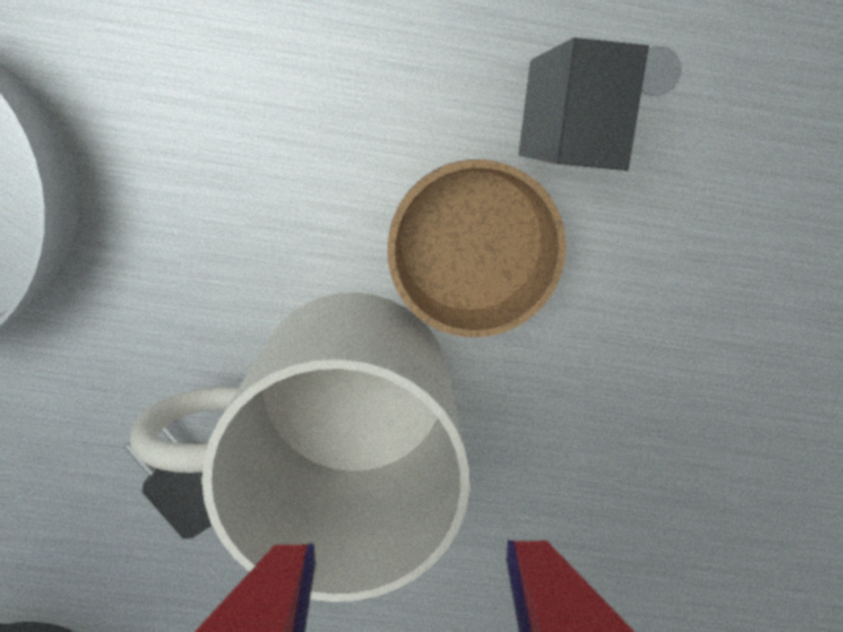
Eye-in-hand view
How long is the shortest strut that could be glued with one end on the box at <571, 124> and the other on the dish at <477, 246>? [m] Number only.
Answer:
0.006
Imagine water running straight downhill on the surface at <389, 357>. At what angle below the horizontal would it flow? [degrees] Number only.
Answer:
90
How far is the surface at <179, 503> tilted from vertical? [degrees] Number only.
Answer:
90
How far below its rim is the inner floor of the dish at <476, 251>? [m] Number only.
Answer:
0.025
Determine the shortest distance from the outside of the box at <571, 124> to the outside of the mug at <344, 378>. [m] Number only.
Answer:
0.083
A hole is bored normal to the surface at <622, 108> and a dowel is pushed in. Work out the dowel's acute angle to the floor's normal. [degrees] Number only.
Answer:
0
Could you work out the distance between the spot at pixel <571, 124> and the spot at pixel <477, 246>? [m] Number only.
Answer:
0.091
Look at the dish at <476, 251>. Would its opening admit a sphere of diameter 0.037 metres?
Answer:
Yes.
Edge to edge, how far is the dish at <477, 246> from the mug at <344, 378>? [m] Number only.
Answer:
0.006
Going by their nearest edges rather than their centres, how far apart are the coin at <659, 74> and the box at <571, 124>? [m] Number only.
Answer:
0.020
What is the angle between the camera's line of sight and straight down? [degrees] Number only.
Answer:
15
